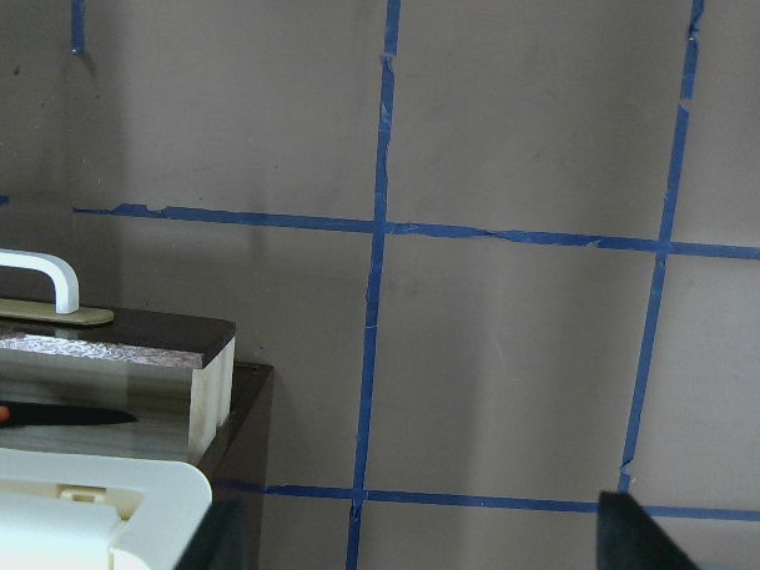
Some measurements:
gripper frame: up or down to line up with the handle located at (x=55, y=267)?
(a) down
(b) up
b
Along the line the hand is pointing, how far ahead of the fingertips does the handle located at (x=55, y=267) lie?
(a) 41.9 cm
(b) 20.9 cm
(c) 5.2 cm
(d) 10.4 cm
b
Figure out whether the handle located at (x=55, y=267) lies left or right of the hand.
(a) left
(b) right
a
